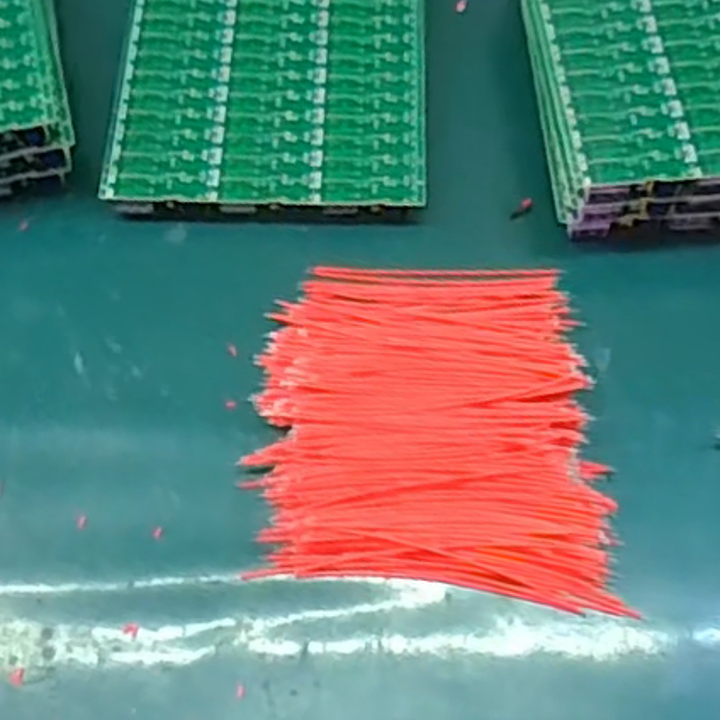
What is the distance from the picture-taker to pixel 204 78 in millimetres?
404

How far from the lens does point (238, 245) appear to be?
0.381 m

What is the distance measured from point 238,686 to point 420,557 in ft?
0.234

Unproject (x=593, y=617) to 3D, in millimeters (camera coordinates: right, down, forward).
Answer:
(76, 84, 312)

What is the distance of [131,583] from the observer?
31.9 cm

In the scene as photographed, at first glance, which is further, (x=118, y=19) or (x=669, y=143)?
(x=118, y=19)

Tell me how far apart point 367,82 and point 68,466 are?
197 millimetres

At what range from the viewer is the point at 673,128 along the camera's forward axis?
0.359 meters

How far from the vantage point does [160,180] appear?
1.247 ft

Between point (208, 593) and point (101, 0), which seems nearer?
point (208, 593)

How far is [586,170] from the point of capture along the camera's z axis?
1.148 ft

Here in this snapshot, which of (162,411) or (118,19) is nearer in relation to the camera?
(162,411)

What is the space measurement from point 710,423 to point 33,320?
252mm

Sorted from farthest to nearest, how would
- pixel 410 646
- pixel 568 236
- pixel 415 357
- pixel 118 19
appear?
pixel 118 19
pixel 568 236
pixel 415 357
pixel 410 646

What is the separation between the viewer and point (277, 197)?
379mm

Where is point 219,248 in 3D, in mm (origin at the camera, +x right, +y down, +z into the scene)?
(-55, -43, 381)

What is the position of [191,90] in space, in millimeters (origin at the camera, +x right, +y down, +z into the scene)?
(-69, -110, 402)

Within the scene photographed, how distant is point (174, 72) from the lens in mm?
406

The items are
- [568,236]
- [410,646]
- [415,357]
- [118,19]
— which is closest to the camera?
[410,646]

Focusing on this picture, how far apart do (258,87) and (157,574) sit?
0.203m

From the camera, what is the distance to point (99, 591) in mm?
318

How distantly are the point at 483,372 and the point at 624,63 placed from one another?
13.5 centimetres
